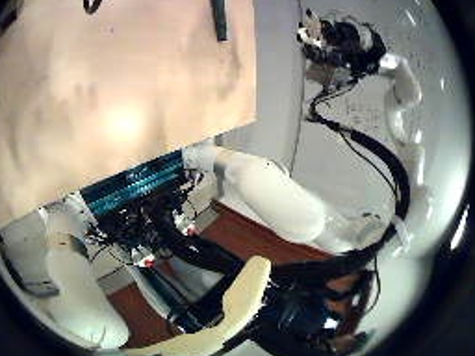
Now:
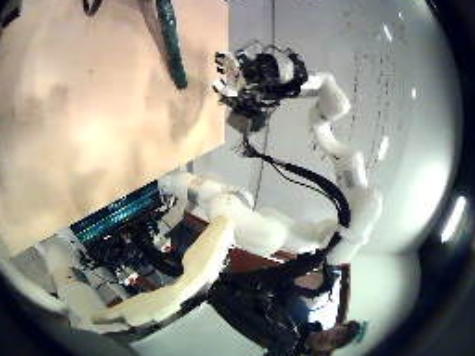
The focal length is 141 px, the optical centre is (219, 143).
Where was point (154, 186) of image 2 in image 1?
[179, 159]
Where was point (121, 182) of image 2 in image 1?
[141, 147]
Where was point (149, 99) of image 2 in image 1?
[175, 60]
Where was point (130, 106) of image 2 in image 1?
[155, 65]
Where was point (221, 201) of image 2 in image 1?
[255, 169]
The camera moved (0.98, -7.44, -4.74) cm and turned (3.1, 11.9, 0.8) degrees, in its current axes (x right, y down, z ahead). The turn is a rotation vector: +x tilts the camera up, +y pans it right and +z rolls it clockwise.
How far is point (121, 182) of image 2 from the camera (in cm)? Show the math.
Same point in image 1: (141, 147)
Lens distortion: too large to triangulate
Estimated depth ≈ 30.9 cm
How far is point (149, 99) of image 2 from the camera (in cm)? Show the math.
Same point in image 1: (175, 60)
Lens distortion: too large to triangulate
Estimated depth ≈ 34.5 cm
